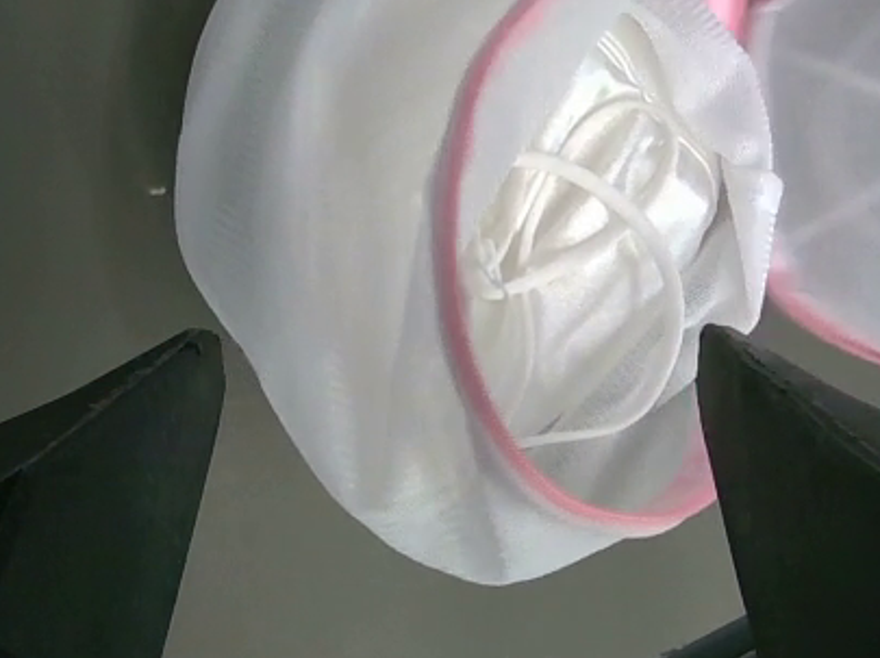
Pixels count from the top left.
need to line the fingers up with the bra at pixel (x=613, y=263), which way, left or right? right
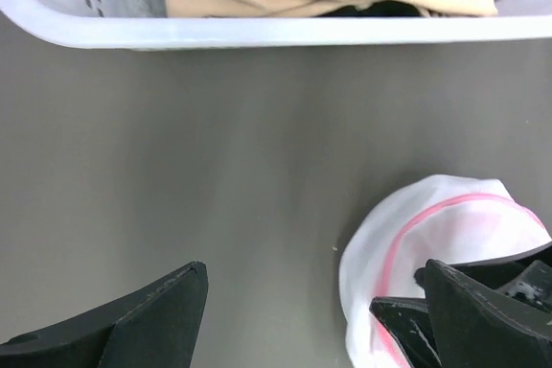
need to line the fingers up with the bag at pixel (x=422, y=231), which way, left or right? right
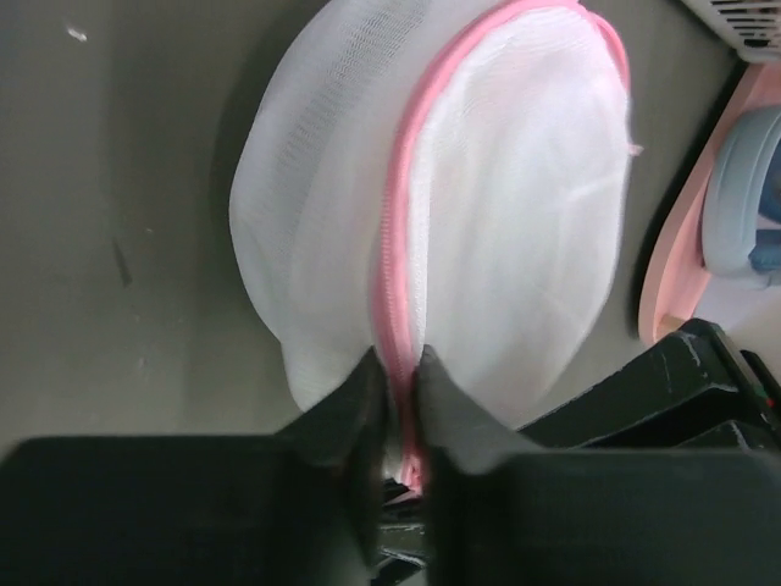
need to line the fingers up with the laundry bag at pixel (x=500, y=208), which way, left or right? right
